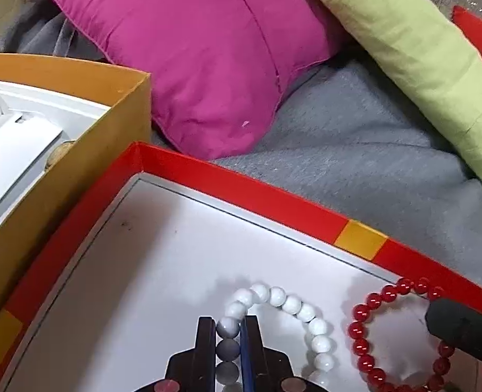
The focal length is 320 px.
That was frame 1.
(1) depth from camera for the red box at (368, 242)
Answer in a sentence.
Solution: The camera is 6.5in from the red box at (368, 242).
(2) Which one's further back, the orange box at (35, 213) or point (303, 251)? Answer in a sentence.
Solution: Point (303, 251) lies farther out.
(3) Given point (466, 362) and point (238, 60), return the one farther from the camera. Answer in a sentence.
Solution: Point (238, 60) is more distant.
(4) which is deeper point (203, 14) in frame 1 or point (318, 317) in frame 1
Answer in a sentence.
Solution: That would be point (203, 14) in frame 1.
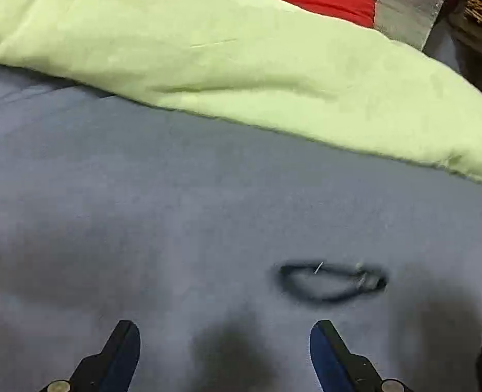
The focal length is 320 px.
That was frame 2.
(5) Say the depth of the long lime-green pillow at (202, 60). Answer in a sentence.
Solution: It's about 10.5in away.
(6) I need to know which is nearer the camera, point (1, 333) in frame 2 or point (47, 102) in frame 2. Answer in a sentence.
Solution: It looks like point (1, 333) in frame 2 is nearer.
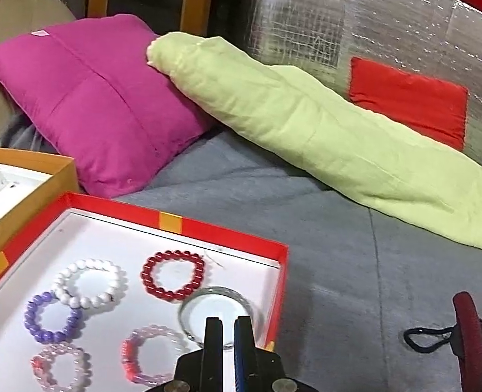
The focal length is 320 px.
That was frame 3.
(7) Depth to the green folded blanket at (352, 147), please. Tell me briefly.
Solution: Somewhere near 18.0in.
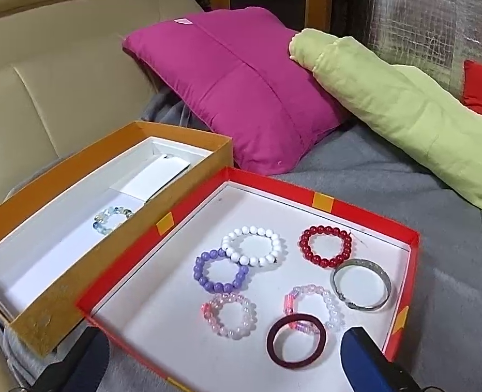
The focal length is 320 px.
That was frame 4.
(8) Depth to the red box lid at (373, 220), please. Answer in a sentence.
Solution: It's 13.7in away.
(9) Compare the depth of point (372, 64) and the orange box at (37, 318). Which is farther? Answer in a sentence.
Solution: The farther one is point (372, 64).
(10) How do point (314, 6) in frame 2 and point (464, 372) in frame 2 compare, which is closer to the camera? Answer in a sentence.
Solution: Point (464, 372) in frame 2 sits closer.
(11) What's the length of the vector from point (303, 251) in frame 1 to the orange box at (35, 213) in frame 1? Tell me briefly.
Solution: Estimated: 5.5in.
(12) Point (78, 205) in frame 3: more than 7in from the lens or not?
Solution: yes
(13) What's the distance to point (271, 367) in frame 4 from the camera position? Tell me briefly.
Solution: 8.9in.
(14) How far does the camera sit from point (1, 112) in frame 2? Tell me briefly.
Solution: About 9.7in.
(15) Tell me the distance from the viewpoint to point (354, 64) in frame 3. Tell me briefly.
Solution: Estimated at 36.4in.
